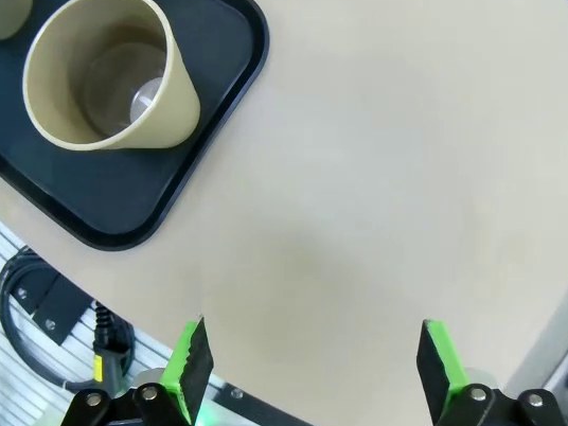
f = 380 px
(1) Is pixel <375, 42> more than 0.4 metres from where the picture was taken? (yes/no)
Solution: No.
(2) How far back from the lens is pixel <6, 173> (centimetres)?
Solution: 30.8 centimetres.
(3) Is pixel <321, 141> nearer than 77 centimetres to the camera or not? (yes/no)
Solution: Yes.
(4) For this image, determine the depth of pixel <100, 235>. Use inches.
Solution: 12.7 inches.
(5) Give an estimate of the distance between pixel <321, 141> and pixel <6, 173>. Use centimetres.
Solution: 30.9 centimetres.
